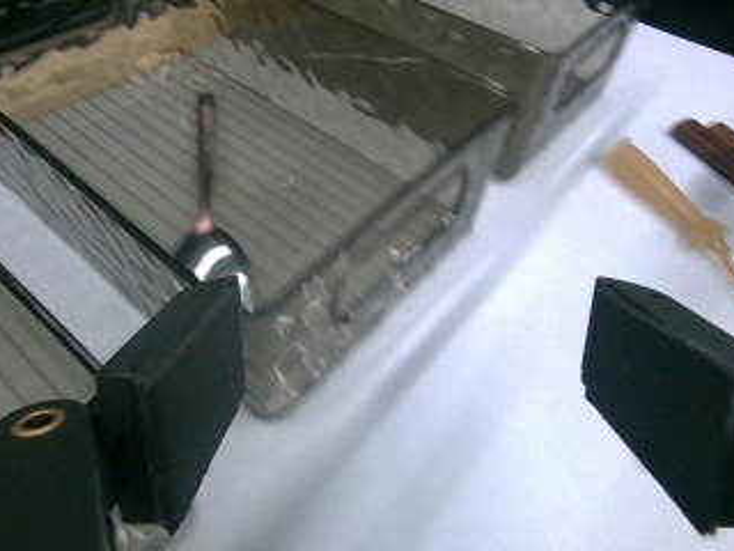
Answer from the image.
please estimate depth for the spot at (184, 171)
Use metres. Roughly 0.276 m.
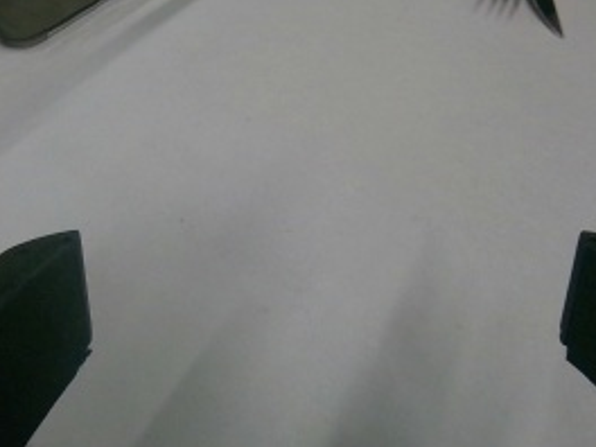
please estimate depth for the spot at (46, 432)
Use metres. Roughly 0.115 m.
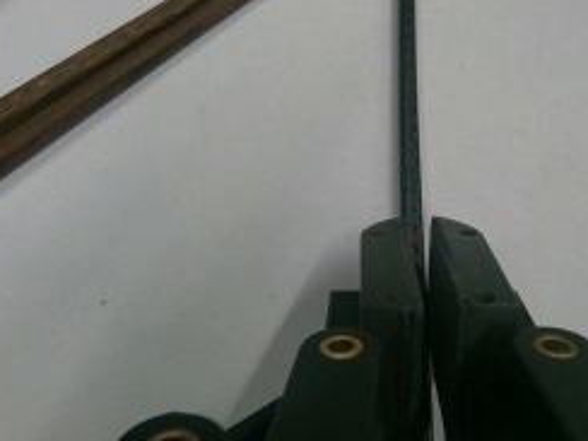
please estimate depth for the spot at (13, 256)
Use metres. Roughly 0.120 m.
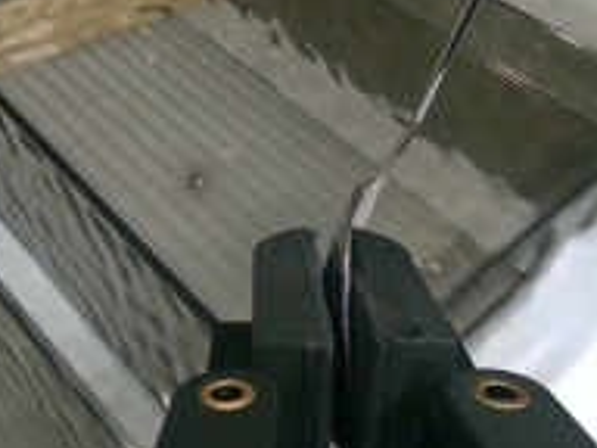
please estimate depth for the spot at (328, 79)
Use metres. Roughly 0.329 m.
